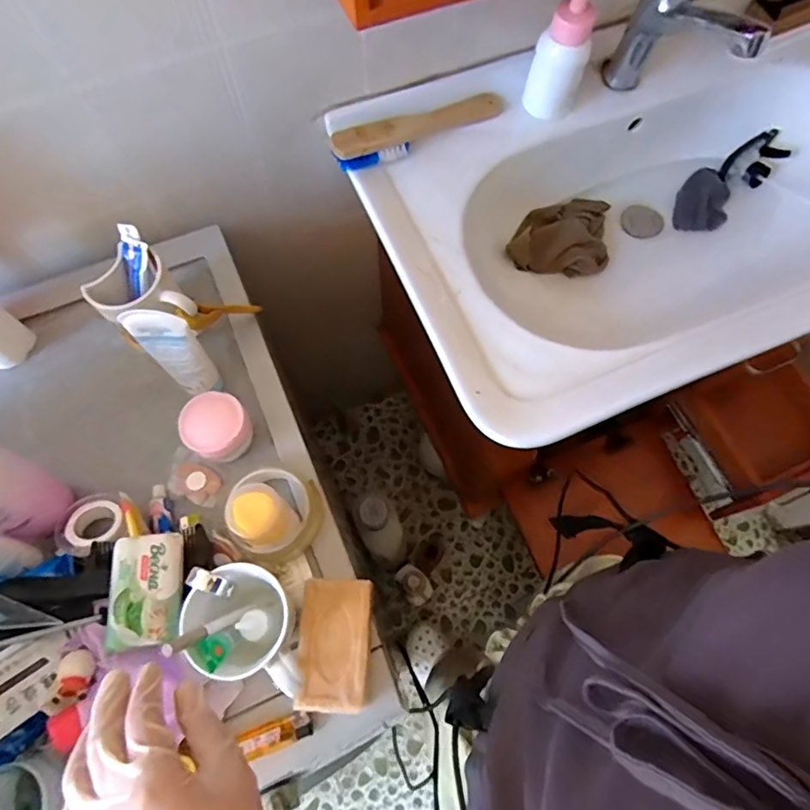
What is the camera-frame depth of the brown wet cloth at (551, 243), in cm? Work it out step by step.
Edge pixels: (505, 249), (607, 249)
Actual size across the line of sight ≈ 14.3 cm
Apparent size = 607 - 505 = 102 px
Focal length ≈ 540 px
Distance = focal length * actual size / apparent size = 540 * 14.3 / 102 = 75.7 cm
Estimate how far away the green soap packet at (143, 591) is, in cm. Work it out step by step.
Edge pixels: (150, 533), (140, 646)
Actual size across the line of sight ≈ 9.3 cm
Apparent size = sqrt((150 - 140)^2 + (646 - 533)^2) = 113 px
Distance = focal length * actual size / apparent size = 540 * 9.3 / 113 = 44.4 cm
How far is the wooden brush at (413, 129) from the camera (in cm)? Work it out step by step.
Edge pixels: (333, 154), (503, 110)
Actual size across the line of sight ≈ 21.8 cm
Apparent size = sqrt((503 - 333)^2 + (154 - 110)^2) = 176 px
Distance = focal length * actual size / apparent size = 540 * 21.8 / 176 = 66.9 cm
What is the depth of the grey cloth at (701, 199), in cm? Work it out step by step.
Edge pixels: (701, 168), (701, 231)
Actual size across the line of sight ≈ 9.3 cm
Apparent size = 231 - 168 = 63 px
Distance = focal length * actual size / apparent size = 540 * 9.3 / 63 = 79.7 cm
